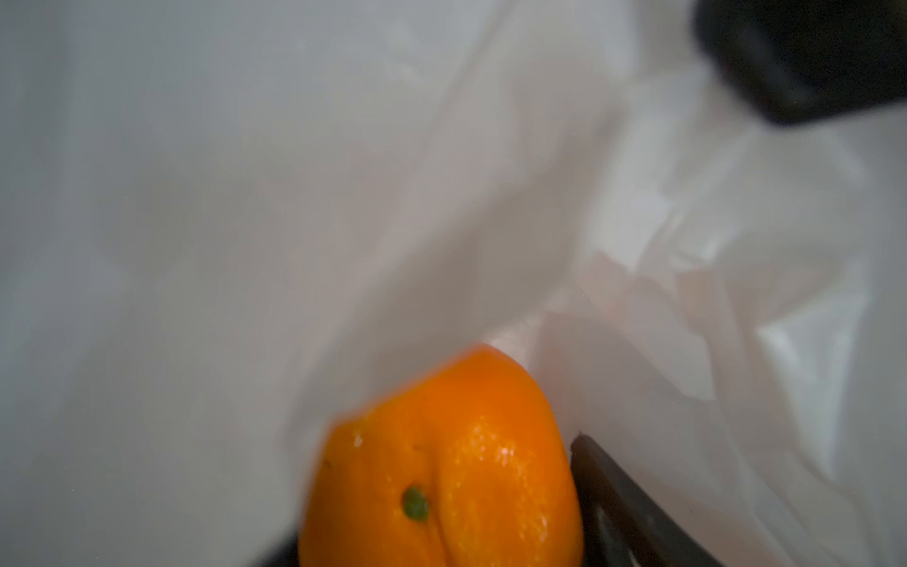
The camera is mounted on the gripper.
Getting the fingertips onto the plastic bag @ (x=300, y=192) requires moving 65mm to the left, 55mm up and 84mm forward.
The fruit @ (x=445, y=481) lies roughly 25mm from the fingertips.
